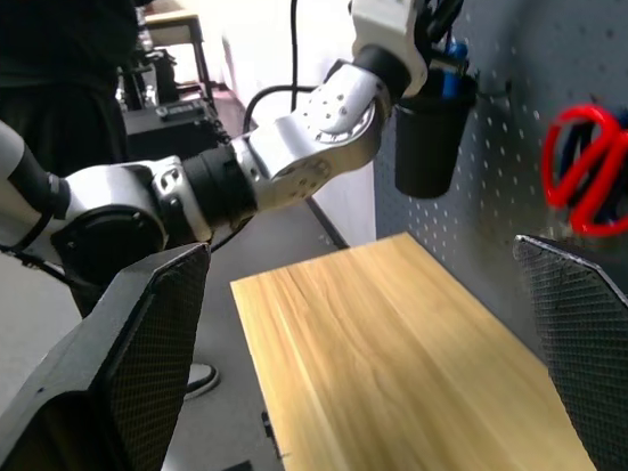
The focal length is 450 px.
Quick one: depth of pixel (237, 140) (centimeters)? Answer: Roughly 32 cm.
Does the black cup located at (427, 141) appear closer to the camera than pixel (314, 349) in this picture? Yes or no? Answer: Yes.
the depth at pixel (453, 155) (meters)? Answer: Roughly 0.44 m.
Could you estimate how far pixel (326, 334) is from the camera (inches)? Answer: Roughly 22 in.
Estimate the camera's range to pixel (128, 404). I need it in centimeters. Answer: Roughly 6 cm.
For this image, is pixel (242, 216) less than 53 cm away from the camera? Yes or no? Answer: Yes.
